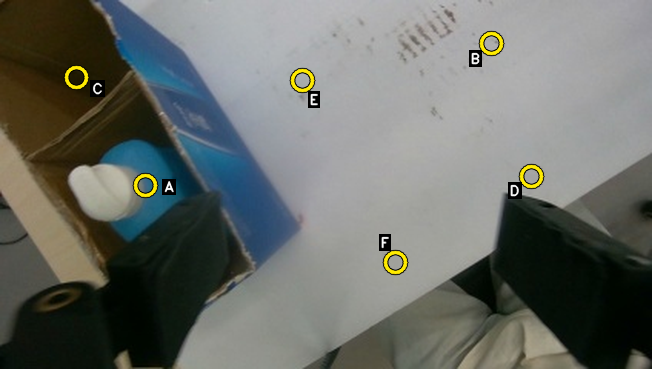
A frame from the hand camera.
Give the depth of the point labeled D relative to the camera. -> 0.355 m
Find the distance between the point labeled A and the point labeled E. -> 0.218 m
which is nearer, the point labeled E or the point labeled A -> the point labeled A
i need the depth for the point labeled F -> 0.370 m
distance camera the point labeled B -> 0.353 m
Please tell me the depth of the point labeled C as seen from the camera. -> 0.320 m
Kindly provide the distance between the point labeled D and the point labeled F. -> 0.172 m
